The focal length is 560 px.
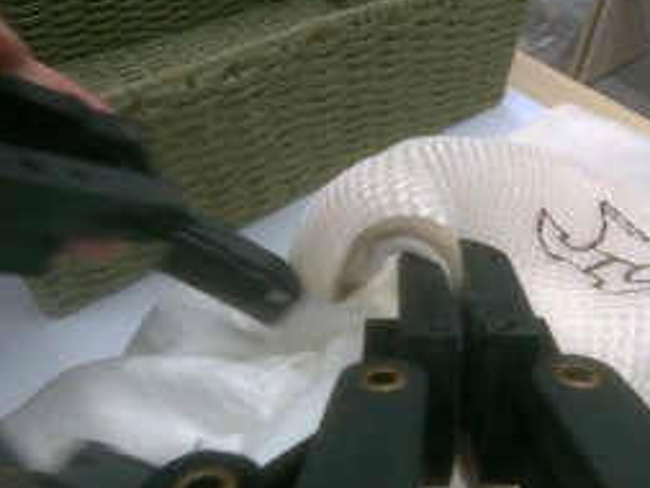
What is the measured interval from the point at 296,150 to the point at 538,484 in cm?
29.4

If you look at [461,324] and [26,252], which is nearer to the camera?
[461,324]

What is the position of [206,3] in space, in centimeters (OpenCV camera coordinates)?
(-10.6, -22.0, 52.8)

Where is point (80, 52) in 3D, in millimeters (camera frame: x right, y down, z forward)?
(-200, -159, 492)

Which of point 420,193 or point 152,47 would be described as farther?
point 152,47

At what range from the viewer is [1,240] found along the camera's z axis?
0.512 ft

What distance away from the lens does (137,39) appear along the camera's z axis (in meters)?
0.51

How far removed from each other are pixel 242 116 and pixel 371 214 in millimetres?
179

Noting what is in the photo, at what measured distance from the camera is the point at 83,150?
0.17 metres

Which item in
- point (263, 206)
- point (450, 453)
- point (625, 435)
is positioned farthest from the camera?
point (263, 206)

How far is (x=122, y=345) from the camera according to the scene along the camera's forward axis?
307 mm

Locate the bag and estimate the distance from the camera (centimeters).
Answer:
(278, 83), 31.3 centimeters

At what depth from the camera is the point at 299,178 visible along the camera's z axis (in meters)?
0.36

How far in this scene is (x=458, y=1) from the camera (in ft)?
1.18

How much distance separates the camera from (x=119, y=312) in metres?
0.32

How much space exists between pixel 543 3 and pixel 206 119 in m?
2.05

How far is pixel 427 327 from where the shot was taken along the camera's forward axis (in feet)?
0.27

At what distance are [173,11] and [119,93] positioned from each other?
0.948 feet
